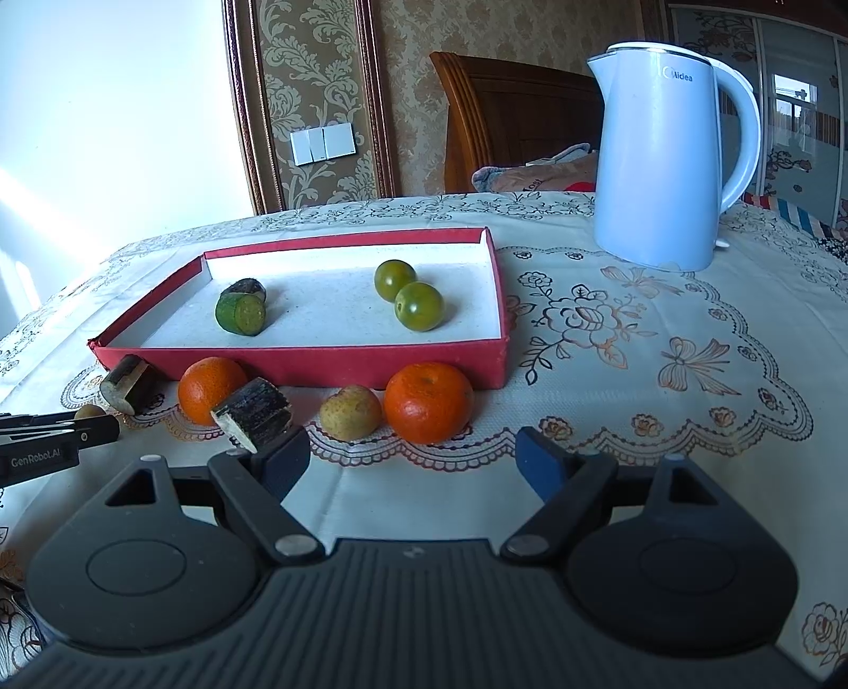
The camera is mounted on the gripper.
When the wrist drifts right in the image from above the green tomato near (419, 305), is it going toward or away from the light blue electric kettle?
toward
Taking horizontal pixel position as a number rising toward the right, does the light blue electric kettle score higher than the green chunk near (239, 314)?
yes
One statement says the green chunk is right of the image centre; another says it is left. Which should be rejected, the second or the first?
the first
